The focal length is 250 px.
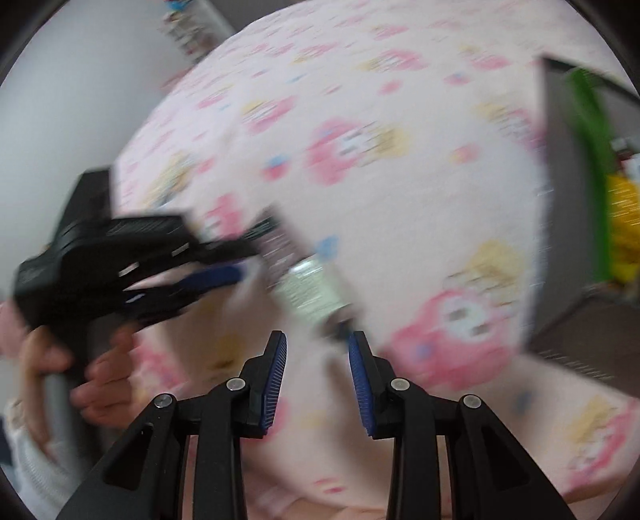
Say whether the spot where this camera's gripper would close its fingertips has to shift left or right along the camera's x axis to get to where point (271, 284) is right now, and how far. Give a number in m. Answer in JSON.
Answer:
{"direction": "left", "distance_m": 0.036}

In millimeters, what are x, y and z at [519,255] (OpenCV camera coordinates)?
(135, -12, 124)

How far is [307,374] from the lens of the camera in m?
0.156

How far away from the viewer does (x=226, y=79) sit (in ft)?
1.394

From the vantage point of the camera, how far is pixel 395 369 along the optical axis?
13.6 cm

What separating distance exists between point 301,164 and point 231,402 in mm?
208

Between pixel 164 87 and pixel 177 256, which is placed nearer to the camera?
pixel 177 256

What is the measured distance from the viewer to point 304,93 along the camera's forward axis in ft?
0.893

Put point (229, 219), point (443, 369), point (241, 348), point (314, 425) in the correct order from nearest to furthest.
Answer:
1. point (443, 369)
2. point (314, 425)
3. point (241, 348)
4. point (229, 219)

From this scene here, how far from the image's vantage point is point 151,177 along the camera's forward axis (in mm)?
349

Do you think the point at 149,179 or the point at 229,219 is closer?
the point at 229,219

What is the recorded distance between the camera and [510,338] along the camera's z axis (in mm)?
115

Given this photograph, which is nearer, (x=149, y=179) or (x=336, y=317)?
(x=336, y=317)

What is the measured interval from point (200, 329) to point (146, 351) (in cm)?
9.3

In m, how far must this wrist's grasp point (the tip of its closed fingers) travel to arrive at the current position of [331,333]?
0.030

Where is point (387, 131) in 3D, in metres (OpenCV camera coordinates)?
(0.064, -0.129, 0.192)

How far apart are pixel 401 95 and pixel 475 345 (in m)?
0.248

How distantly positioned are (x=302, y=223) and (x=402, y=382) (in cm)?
14.6

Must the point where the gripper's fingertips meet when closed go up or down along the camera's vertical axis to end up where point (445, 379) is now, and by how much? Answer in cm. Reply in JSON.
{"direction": "down", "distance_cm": 2.6}

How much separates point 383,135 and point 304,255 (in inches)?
5.21

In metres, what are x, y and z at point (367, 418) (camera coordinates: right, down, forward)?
(0.016, 0.048, 0.070)

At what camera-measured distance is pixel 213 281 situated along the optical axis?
18.4cm

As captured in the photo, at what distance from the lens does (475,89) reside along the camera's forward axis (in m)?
0.177

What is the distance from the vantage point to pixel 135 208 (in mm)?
334

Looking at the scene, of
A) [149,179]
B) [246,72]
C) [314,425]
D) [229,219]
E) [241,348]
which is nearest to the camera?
[314,425]

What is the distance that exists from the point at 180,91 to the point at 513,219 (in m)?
1.025

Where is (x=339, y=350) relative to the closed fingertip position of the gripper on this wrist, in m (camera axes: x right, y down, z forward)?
(0.013, 0.013, 0.024)
